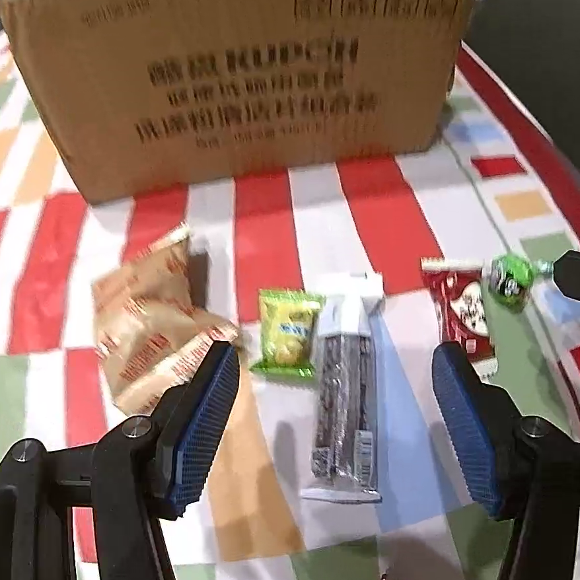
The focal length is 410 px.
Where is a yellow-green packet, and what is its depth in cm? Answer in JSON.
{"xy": [288, 331], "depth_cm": 17.7}
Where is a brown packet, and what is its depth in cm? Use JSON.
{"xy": [149, 325], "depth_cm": 15.2}
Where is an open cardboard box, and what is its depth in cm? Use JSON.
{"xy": [242, 61], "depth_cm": 17.6}
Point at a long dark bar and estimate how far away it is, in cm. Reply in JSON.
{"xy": [347, 378], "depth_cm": 16.7}
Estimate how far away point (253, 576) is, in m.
0.125
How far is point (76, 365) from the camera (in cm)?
17.1
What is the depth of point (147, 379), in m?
0.156
